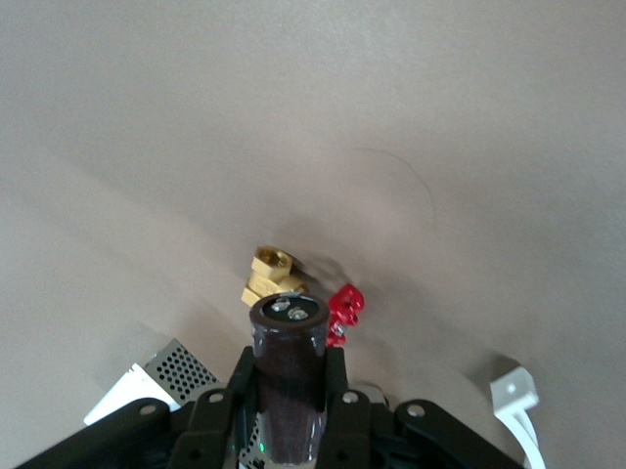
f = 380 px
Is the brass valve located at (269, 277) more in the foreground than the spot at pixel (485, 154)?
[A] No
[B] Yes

[A] No

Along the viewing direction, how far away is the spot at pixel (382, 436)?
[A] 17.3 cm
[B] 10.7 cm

[B] 10.7 cm

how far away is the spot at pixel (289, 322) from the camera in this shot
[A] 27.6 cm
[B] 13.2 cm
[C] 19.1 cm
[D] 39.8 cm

[B] 13.2 cm

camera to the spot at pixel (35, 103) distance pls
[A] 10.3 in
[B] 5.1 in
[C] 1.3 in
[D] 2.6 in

[A] 10.3 in

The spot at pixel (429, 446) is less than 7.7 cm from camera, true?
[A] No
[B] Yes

[A] No

